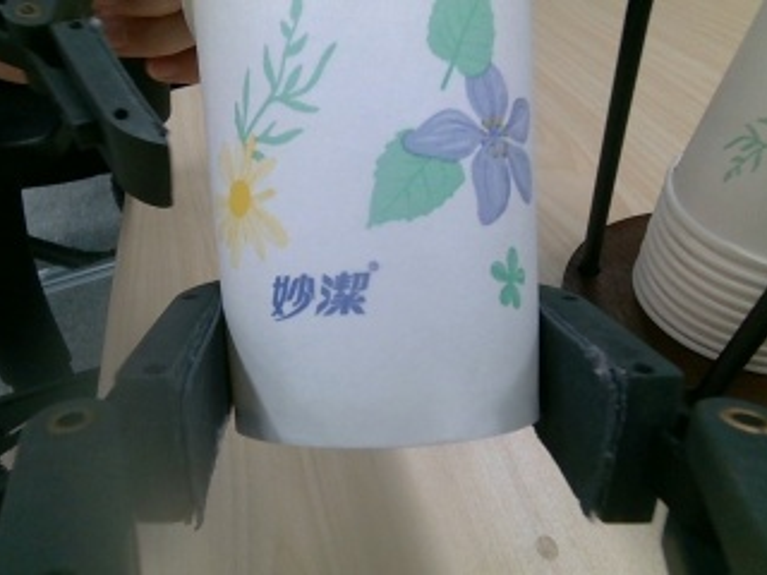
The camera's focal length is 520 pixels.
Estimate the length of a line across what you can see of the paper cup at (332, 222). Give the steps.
True size ≈ 4.3 cm
Opposite edges: (216, 225), (532, 219)
Size in the image = √((532 - 216)² + (225 - 219)²) = 316 px
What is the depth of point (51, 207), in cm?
175.4
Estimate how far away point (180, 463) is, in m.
0.06
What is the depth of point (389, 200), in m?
0.06
